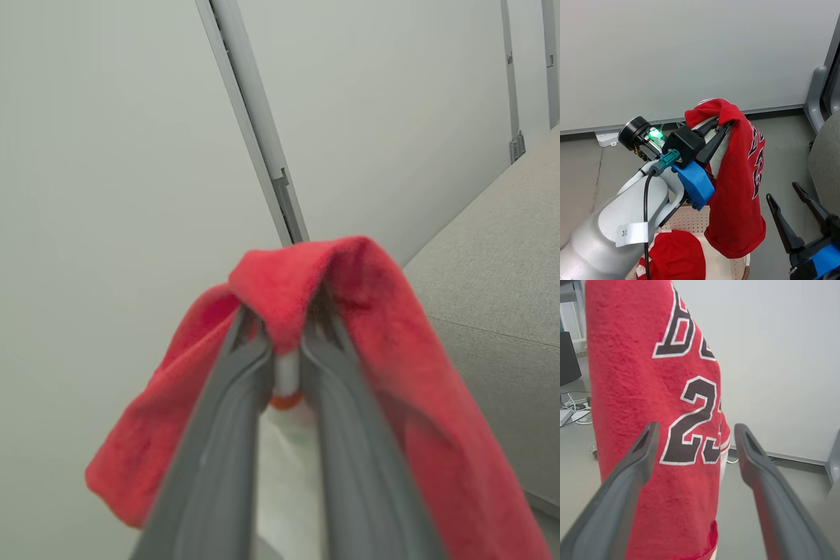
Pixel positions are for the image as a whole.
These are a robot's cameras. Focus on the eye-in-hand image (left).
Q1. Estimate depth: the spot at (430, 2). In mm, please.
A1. Looking through the camera, the spot at (430, 2) is about 981 millimeters away.

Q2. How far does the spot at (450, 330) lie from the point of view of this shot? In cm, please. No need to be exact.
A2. From the lens, the spot at (450, 330) is about 49 centimeters away.

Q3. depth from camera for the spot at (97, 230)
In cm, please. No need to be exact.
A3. Measured from the camera, the spot at (97, 230) is 56 centimeters away.

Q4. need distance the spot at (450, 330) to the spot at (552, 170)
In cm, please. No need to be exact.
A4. The direct distance between the spot at (450, 330) and the spot at (552, 170) works out to 41 centimeters.

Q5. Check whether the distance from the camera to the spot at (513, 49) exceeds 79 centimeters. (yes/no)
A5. Yes

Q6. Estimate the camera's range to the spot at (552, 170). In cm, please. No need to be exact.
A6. The distance between the lens and the spot at (552, 170) is 67 centimeters.

